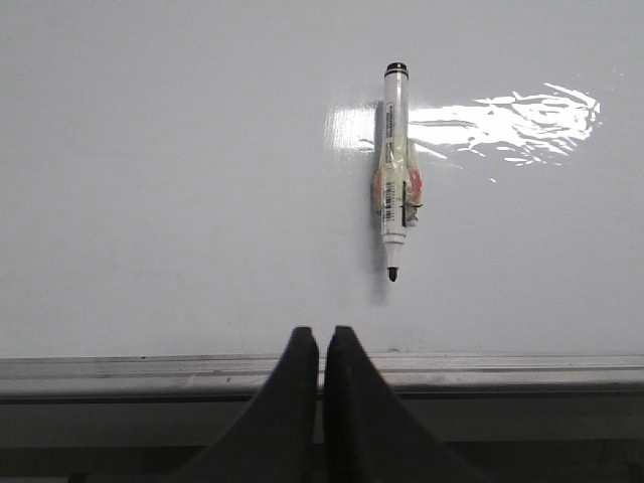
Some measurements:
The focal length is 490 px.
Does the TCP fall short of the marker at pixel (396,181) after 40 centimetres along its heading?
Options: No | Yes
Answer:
No
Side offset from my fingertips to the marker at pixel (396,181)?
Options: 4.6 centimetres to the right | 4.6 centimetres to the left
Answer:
4.6 centimetres to the right
